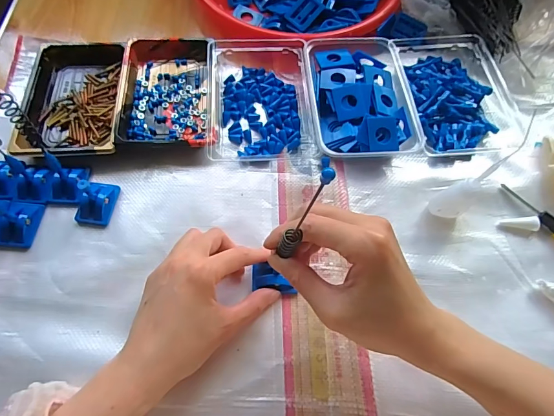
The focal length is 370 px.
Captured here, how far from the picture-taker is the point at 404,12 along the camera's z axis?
0.496 metres

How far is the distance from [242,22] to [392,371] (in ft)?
1.443

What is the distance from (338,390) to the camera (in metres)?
0.323

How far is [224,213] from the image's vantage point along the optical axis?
37.9cm

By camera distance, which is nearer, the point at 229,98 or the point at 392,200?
the point at 392,200

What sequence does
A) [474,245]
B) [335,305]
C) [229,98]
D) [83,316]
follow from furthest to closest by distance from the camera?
[229,98], [474,245], [83,316], [335,305]

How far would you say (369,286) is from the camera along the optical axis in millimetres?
240

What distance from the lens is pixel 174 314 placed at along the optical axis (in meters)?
0.285

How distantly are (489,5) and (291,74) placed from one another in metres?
0.278

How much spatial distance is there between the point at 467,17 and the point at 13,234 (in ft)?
1.887

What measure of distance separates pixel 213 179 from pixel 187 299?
0.148m

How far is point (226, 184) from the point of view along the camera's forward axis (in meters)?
0.396

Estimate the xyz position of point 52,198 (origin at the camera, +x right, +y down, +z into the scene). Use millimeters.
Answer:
(-233, -10, 374)

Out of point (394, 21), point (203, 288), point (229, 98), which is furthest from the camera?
point (394, 21)

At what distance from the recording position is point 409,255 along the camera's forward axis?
14.85 inches

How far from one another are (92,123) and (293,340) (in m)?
0.317

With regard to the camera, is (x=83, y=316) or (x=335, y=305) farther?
(x=83, y=316)

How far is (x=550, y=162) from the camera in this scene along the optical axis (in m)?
0.409

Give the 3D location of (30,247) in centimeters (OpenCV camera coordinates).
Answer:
(-24.2, 3.7, 35.8)

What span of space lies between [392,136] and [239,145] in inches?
6.61

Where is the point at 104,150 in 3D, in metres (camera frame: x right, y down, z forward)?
(-0.185, -0.062, 0.384)

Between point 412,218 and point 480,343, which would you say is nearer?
point 480,343

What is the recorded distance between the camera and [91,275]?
34.9 centimetres
